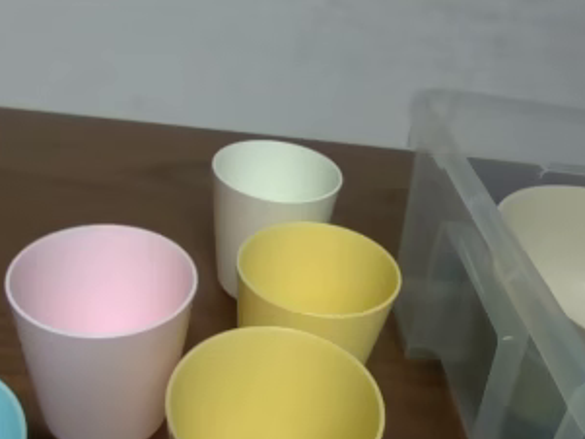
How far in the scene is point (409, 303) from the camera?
1.240ft

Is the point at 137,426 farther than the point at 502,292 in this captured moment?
Yes

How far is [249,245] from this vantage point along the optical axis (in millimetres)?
292

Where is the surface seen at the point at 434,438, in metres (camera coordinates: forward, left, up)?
(0.316, -0.073, -0.112)

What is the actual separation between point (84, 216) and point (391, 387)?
0.245m

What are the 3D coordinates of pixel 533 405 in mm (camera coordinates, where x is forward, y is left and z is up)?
(206, -81, -62)

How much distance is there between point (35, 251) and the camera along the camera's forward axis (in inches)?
10.48

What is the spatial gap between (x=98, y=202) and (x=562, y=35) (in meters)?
0.436

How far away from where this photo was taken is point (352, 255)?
31.4 centimetres

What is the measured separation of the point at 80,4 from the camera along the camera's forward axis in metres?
0.543

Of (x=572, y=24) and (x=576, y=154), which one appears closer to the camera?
(x=576, y=154)

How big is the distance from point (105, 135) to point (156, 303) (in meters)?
0.305

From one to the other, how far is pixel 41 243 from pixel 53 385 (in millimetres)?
60

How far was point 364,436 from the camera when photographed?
22.1 centimetres

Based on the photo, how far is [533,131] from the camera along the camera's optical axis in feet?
1.240

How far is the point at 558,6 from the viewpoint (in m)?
0.570

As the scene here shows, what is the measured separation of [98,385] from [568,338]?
173 millimetres

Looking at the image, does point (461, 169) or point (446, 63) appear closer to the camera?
point (461, 169)

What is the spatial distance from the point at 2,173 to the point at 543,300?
41.2cm

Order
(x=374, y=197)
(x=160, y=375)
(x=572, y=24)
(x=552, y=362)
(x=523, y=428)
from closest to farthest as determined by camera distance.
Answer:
(x=552, y=362) < (x=523, y=428) < (x=160, y=375) < (x=374, y=197) < (x=572, y=24)

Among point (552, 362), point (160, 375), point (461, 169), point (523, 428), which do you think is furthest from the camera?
point (461, 169)

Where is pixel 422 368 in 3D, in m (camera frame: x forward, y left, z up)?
(0.361, -0.076, -0.087)

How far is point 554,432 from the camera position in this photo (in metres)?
0.191
